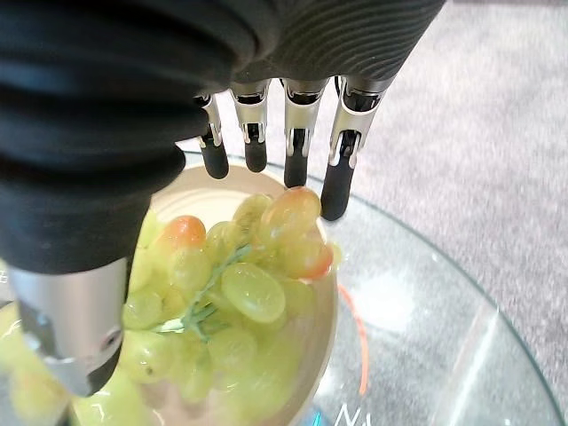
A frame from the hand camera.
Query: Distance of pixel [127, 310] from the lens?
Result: approx. 11.9 cm
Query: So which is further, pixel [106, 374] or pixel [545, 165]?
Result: pixel [545, 165]
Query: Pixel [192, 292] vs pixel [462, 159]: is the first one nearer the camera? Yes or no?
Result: yes
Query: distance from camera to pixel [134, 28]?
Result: approx. 4.2 cm
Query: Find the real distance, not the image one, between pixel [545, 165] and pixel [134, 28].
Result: approx. 85.4 cm
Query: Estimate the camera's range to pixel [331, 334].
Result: approx. 17.1 cm
